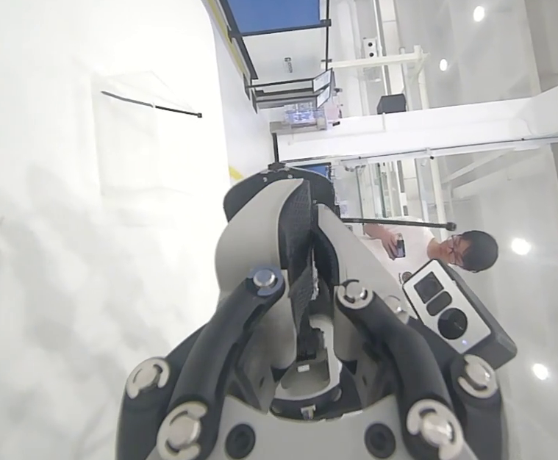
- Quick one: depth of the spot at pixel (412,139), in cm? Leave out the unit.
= 323.7
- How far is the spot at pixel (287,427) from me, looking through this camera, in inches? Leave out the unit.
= 2.6
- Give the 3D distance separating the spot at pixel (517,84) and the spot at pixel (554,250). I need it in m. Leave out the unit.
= 1.627
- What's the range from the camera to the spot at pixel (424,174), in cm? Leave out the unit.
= 444.2
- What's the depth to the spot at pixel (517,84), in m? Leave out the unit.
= 2.911
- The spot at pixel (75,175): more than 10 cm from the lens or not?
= Yes.
